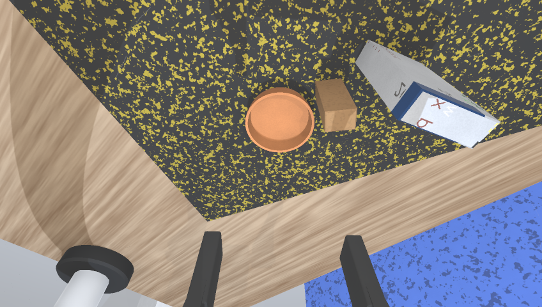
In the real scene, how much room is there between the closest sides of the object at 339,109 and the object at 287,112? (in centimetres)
0.5

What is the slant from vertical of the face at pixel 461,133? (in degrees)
90

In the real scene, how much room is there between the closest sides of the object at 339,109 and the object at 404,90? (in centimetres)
1.4

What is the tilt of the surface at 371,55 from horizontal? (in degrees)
90

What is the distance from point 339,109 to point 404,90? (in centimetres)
4.2

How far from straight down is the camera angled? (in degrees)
37

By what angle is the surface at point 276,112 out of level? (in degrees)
0

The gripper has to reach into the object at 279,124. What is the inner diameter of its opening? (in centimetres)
5.0

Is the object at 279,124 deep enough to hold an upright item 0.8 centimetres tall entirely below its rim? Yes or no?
Yes

